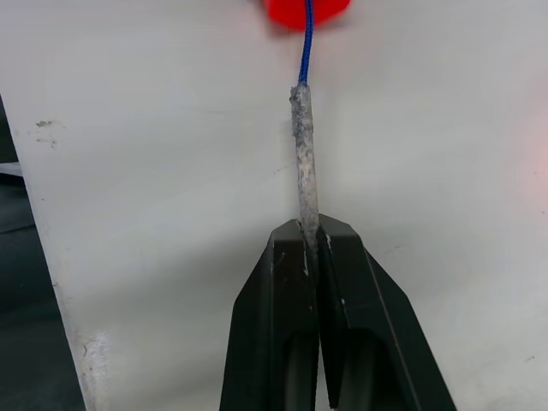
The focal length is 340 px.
| measured depth of pixel (87,289) (centimetres) | 9.0 |
| measured depth of pixel (115,353) (centimetres) | 8.7 |
| measured depth of pixel (256,153) (centimetres) | 10.6 |
| measured depth of pixel (255,238) (centimetres) | 10.0 |
| measured depth of pixel (398,230) (centimetres) | 10.7 |
| measured depth of pixel (120,280) (centimetres) | 9.2 |
| estimated depth of pixel (149,80) (centimetres) | 10.8 |
